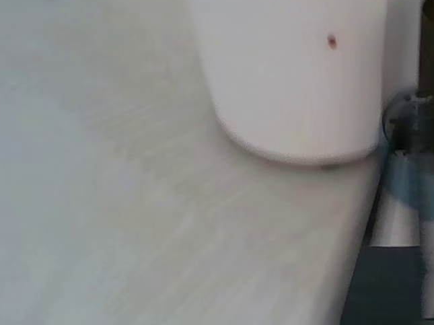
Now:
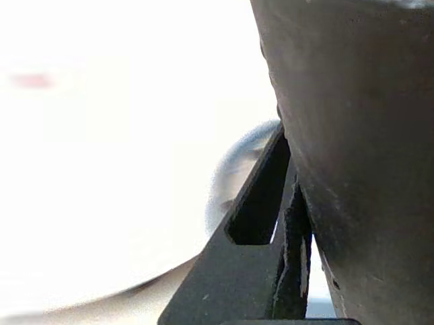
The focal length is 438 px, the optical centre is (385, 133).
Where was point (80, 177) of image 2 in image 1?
[326, 95]
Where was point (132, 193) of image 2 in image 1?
[344, 110]
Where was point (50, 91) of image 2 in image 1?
[330, 49]
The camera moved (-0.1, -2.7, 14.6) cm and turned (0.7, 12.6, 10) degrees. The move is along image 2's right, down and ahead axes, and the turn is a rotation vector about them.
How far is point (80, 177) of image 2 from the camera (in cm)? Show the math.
In image 1: (326, 95)
Lens distortion: small
Corrected for the turn = (326, 95) rotated by (-0.7, -12.6, -10) degrees = (218, 119)
Shift in x = 218 - 80 = 138 px
Pixels from centre = 218 - 385 = -167 px
Depth = (focal length * move right - pixels from centre * move ahead) / shift = (438 * (-0.1) - (-167) * 14.6) / 138 = (-43.8 - (-2438.2)) / 138 = 2394.4 / 138 = 17.4 cm
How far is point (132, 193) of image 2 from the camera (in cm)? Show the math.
In image 1: (344, 110)
Lens distortion: small
Corrected for the turn = (344, 110) rotated by (-0.7, -12.6, -10) degrees = (241, 131)
Shift in x = 241 - 132 = 109 px
Pixels from centre = 241 - 385 = -144 px
Depth = (focal length * move right - pixels from centre * move ahead) / shift = (438 * (-0.1) - (-144) * 14.6) / 109 = (-43.8 - (-2102.4)) / 109 = 2058.6 / 109 = 18.9 cm
